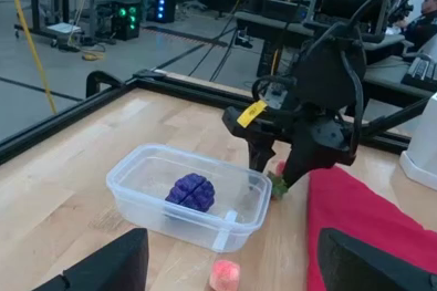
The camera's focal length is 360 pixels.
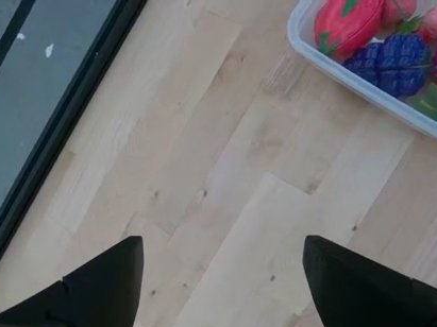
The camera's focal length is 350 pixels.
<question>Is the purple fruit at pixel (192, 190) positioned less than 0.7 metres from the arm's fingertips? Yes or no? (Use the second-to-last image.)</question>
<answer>yes</answer>
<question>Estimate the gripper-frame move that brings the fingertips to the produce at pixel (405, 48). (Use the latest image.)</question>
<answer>0.150 metres to the right / 0.072 metres up / 0.186 metres forward</answer>
